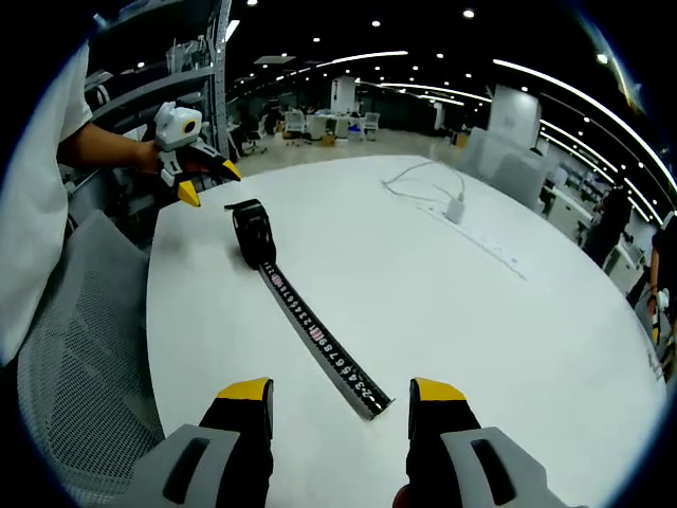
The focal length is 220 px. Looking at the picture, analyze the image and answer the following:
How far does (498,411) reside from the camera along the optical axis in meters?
0.158

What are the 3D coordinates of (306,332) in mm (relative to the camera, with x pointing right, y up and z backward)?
(-37, -66, -224)

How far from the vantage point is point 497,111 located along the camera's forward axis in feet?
8.717

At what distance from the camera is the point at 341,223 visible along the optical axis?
394mm

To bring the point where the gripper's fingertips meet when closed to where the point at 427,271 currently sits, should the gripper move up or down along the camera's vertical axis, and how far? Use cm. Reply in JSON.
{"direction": "up", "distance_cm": 5.9}

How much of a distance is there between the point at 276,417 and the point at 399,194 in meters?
0.516

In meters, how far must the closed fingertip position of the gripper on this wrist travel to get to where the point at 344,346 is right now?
0.097

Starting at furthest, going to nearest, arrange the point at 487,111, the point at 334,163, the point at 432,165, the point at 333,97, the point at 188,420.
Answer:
the point at 333,97 > the point at 487,111 > the point at 432,165 > the point at 334,163 > the point at 188,420

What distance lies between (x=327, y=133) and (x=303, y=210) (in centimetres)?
457.5

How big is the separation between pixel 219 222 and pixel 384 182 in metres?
0.425

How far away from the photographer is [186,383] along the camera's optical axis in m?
0.167

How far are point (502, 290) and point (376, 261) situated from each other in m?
0.215

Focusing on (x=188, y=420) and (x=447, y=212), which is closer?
(x=188, y=420)

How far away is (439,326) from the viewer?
0.797 ft

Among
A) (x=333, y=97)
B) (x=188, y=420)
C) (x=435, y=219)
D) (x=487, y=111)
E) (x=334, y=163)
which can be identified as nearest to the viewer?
(x=188, y=420)

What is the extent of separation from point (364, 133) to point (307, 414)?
5221 mm

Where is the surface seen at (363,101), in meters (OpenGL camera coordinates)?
(0.551, 4.313, -4.533)

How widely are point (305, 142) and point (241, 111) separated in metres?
1.837

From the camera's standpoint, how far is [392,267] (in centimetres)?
31.6

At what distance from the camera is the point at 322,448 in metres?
0.144

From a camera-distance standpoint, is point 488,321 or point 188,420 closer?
point 188,420

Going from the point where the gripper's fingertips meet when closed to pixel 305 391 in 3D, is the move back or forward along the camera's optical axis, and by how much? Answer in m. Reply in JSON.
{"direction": "forward", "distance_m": 0.058}

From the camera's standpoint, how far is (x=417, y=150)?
3.664 metres

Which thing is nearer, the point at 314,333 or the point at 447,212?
the point at 314,333

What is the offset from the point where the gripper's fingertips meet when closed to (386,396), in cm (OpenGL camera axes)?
(3.5, -4.9, -4.5)

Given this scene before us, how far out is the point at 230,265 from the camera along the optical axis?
301 millimetres

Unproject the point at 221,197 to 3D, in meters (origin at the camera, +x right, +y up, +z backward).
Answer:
(-0.318, 0.191, -0.510)
